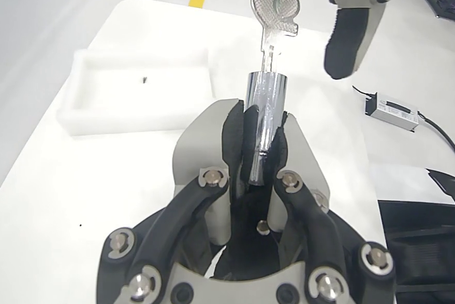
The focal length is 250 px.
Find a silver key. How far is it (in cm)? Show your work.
Pixel: (274, 1)
Edges: (259, 21), (297, 15)
Apparent span = √((297 - 259)² + (21 - 15)²) = 38 px
True span ≈ 1.9 cm
Depth = focal length × true span / apparent span = 250 × 1.9 / 38 = 12.5 cm
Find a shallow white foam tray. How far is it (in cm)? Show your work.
Pixel: (115, 92)
Edges: (65, 92), (211, 91)
Apparent span = √((211 - 65)² + (92 - 91)²) = 146 px
True span ≈ 25.1 cm
Depth = focal length × true span / apparent span = 250 × 25.1 / 146 = 43.0 cm
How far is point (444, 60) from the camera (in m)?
1.826
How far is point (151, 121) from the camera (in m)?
0.422
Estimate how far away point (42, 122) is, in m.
0.413
